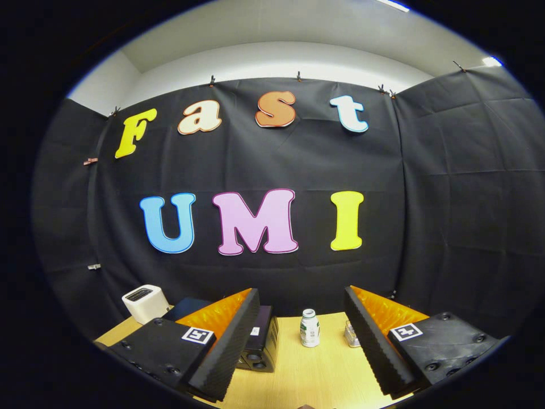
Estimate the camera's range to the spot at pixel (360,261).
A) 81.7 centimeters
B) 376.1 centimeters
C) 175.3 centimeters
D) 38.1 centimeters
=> A
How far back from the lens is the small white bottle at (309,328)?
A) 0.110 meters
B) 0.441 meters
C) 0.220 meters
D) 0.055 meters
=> B
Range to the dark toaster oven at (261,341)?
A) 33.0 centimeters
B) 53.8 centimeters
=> A
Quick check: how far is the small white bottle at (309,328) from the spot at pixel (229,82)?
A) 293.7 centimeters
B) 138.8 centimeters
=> B
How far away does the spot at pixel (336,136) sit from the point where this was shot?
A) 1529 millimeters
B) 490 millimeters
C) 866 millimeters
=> C
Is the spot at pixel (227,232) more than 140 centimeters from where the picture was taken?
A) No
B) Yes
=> A
